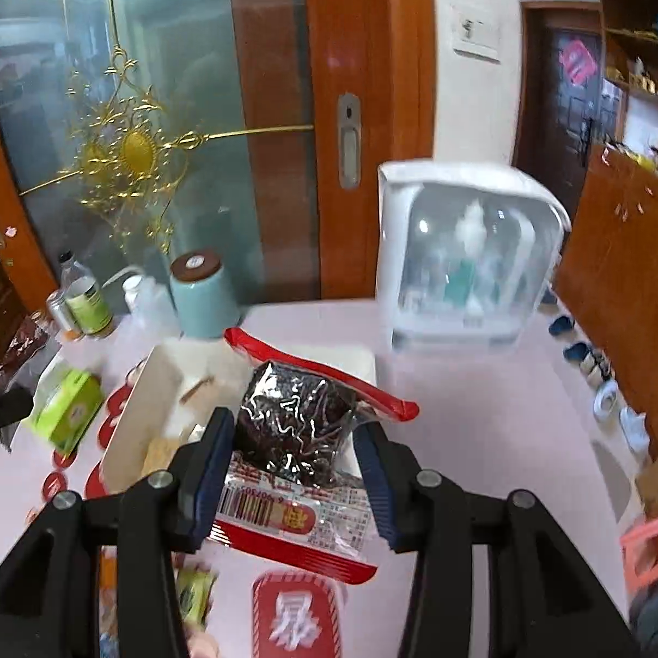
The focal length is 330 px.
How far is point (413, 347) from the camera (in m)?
0.502
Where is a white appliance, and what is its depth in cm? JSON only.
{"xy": [471, 237], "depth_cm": 39.8}
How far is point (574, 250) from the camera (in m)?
1.477
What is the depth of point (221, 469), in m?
0.092
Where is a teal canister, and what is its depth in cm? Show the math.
Pixel: (202, 291)
Endpoints: (175, 303), (231, 286)
Size in the image = √((231 - 175)² + (303 - 286)²) = 59 px
Physical size ≈ 10.1 cm
Depth = focal length × physical size / size in the image = 330 × 10.1 / 59 = 56.5 cm
